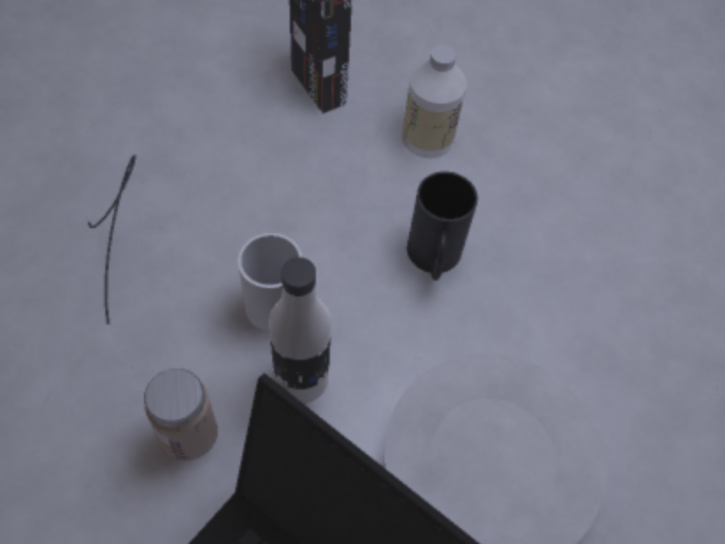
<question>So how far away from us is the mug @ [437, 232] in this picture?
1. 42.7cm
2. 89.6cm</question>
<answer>2</answer>
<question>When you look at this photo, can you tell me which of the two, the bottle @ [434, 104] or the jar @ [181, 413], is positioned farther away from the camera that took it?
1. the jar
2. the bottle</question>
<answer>2</answer>
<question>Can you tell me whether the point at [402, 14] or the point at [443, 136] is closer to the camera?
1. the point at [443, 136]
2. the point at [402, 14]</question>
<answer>1</answer>
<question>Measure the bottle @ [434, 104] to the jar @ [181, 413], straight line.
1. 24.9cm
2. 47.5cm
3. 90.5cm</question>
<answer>2</answer>
